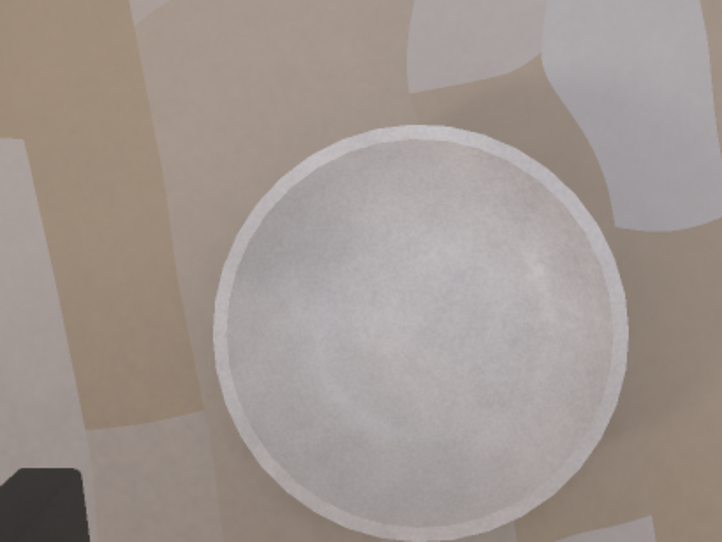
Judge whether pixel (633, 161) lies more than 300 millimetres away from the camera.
no
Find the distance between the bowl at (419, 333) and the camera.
It's roughly 183 millimetres from the lens.
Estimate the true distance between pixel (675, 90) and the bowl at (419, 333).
It's about 79 millimetres.
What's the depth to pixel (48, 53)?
Looks like 204 millimetres.
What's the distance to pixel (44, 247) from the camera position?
203 millimetres or so.
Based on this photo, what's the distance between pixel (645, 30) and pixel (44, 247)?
Just about 151 millimetres.
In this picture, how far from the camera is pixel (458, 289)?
It's roughly 181 millimetres from the lens.
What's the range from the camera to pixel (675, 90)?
178 millimetres.
